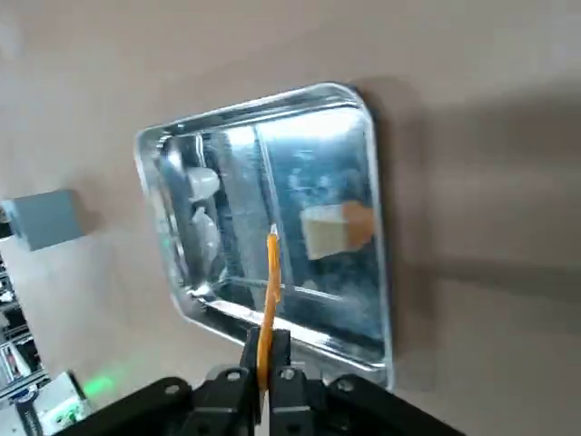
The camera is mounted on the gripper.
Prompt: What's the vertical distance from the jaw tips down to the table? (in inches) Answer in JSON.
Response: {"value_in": 3.9}

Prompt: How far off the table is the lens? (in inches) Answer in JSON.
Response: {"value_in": 7.4}

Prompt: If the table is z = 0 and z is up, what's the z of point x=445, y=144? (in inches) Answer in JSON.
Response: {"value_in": 0.0}

